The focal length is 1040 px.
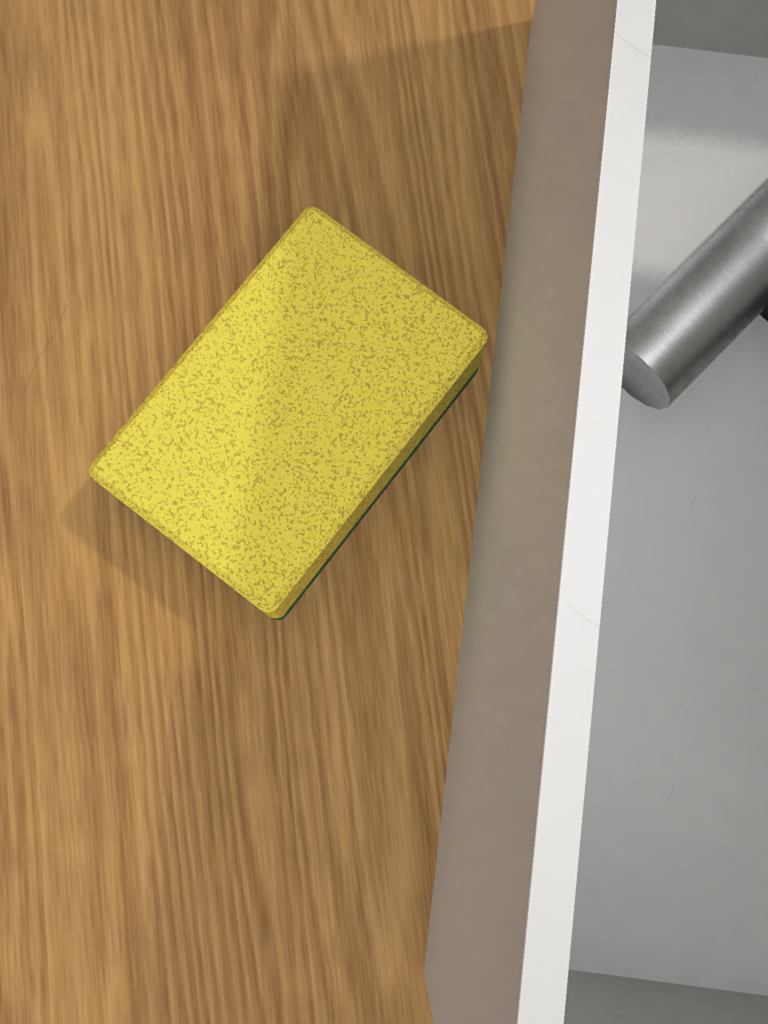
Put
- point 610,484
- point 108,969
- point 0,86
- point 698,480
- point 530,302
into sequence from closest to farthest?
1. point 610,484
2. point 530,302
3. point 108,969
4. point 698,480
5. point 0,86

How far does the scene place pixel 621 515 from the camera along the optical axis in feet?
1.033

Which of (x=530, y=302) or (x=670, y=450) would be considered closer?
(x=530, y=302)

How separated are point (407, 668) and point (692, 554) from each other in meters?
0.092

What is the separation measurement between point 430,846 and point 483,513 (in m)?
0.098

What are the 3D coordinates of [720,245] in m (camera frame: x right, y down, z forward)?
(0.098, -0.078, 0.305)

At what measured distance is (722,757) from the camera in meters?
0.303

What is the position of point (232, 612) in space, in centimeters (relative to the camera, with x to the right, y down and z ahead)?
(-4.5, 3.0, 31.2)

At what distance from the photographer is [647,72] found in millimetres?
157

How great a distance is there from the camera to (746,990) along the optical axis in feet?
0.956

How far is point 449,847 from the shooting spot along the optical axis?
0.263 metres

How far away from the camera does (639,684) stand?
306 mm

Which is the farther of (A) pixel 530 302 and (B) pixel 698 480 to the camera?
(B) pixel 698 480

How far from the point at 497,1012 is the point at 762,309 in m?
0.229

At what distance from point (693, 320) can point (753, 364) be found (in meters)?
0.038

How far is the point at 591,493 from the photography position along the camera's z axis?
5.73 inches

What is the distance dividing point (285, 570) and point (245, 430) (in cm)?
4.1

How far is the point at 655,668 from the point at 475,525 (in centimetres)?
6.7

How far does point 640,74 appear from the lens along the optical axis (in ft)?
0.514

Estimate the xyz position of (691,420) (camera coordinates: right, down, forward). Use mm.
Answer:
(94, -28, 320)

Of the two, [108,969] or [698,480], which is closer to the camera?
[108,969]

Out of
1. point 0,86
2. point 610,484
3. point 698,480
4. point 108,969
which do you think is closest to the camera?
point 610,484

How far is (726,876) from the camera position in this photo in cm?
29.7
